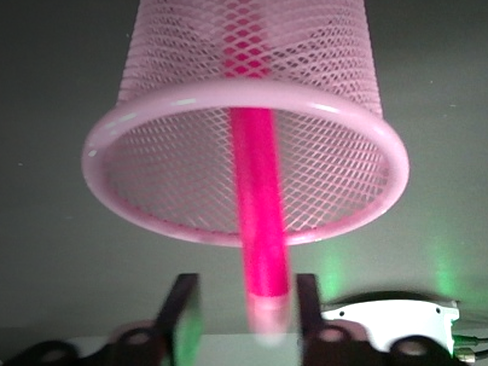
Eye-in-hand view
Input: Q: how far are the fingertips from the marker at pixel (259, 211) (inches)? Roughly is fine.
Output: About 2 in.
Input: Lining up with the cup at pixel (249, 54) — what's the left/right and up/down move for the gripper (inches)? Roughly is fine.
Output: Right 0 in; up 3 in.
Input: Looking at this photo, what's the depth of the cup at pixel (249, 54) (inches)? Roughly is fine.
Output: About 4 in.
